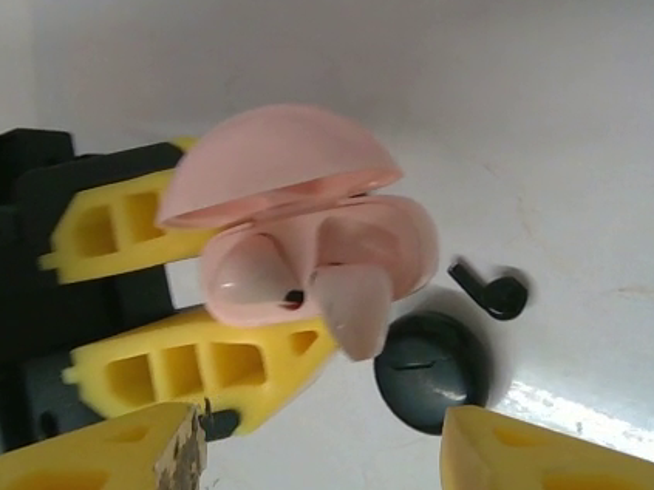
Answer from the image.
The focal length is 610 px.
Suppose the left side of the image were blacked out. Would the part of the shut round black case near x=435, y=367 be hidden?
No.
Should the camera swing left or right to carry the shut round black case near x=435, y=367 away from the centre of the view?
Left.
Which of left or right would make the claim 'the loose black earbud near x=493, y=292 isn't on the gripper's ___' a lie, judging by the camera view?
Right.
